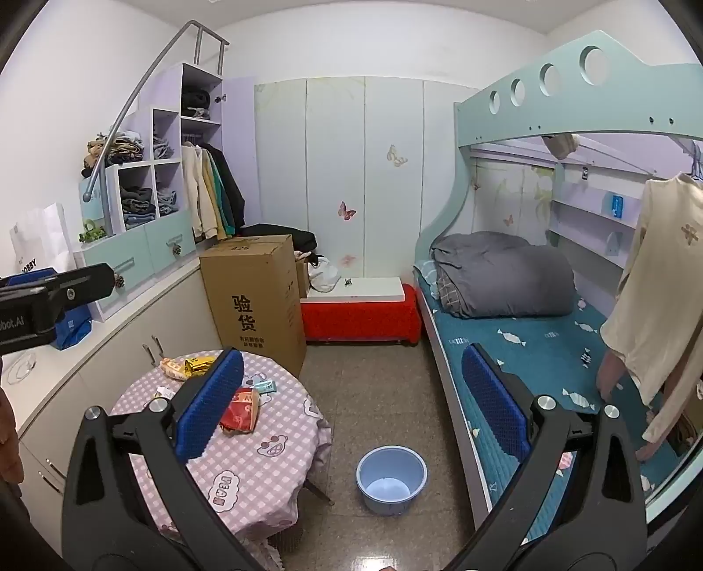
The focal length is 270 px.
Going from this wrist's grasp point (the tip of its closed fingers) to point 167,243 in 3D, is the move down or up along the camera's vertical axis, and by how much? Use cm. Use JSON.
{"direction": "up", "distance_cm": 17.2}

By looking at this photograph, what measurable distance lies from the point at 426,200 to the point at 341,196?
0.59 m

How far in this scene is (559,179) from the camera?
1.59 m

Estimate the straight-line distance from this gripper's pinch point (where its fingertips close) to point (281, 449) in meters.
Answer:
0.46

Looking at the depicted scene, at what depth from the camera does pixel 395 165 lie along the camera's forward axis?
172.3 centimetres

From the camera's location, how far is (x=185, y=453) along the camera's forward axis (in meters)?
0.05

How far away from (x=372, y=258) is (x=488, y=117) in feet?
4.08

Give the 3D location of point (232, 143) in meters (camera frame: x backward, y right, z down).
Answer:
(-1.604, -0.844, -0.879)

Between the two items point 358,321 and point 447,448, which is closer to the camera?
point 447,448

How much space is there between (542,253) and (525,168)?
2.475 feet

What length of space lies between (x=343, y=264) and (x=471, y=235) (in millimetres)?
952

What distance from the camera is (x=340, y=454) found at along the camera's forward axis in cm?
105.7

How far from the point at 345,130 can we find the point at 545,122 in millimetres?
1309

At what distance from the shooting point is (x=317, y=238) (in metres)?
1.94

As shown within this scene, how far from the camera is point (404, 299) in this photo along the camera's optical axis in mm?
1722

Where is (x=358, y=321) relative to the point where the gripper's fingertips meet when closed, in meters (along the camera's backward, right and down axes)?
(-1.616, 0.029, 0.298)

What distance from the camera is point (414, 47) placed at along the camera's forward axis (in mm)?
1393

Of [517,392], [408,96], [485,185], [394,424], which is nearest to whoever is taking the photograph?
[517,392]

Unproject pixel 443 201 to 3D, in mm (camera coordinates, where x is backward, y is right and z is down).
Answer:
(-1792, 634, -484)

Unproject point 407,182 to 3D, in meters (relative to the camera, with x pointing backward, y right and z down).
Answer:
(-1.761, 0.364, -0.602)

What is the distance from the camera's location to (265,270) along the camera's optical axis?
125.3cm

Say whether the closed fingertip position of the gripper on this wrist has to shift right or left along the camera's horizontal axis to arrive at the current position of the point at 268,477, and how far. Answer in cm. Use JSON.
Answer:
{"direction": "left", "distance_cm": 15.8}

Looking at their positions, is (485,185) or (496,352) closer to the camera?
(496,352)

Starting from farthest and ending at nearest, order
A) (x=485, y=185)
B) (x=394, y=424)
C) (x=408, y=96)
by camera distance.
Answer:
(x=485, y=185)
(x=408, y=96)
(x=394, y=424)

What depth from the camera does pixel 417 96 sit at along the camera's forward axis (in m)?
1.53

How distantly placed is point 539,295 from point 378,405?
3.505 ft
